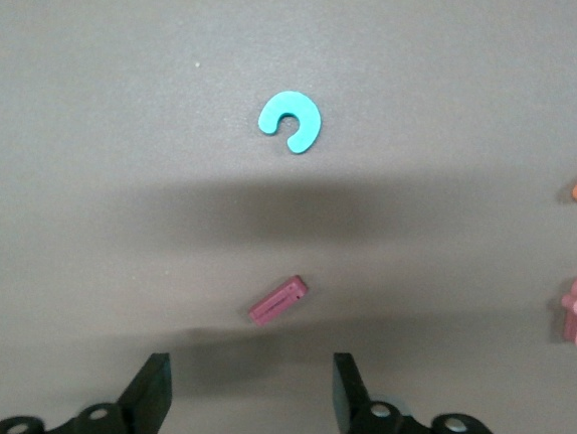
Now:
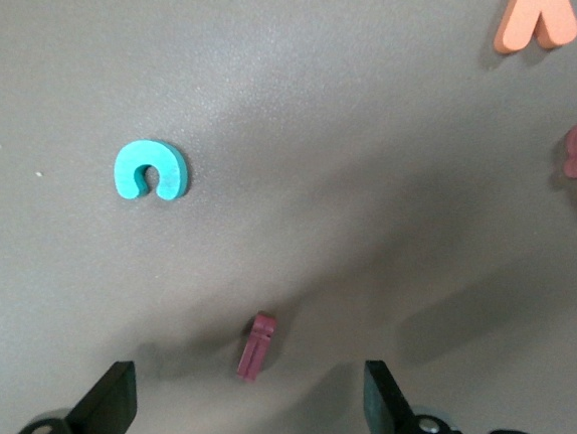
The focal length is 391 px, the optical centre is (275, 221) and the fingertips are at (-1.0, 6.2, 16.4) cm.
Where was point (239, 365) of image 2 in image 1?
[258, 308]
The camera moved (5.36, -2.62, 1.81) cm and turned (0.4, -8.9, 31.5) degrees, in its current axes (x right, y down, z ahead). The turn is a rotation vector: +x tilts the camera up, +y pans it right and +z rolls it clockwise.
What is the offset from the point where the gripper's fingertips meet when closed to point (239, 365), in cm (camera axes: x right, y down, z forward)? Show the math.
Same point in image 1: (258, 308)
Lens distortion: small
Without the rotation = (258, 308) rotated by (-0.4, 8.9, -31.5) degrees = (366, 292)
Shift in x = 366 - 239 = 127 px
Pixels from centre = 366 - 275 = 91 px
Depth = (focal length × move right - pixels from centre × move ahead) / shift = (391 × 5.36 - 91 × 1.81) / 127 = (2095.76 - 164.71) / 127 = 1931.05 / 127 = 15.2 cm
Right of the camera = (x - centre x) × depth / focal length = (239 - 275) × 15.2 / 391 = -1.4 cm
Down from the camera = (y - centre y) × depth / focal length = (365 - 221) × 15.2 / 391 = 5.6 cm
Offset = (right, down, depth) - fingertips = (-1.4, 5.6, 15.2) - (-1.0, 6.2, 16.4) = (-0.4, -0.6, -1.2) cm
Between the fingers? yes
